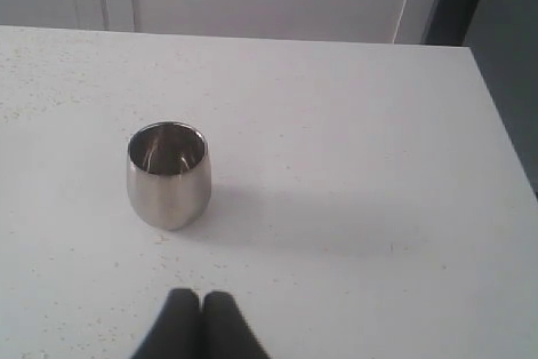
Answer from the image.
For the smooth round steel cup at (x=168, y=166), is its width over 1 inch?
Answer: yes
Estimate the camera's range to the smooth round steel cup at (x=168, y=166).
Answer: 51.1 centimeters
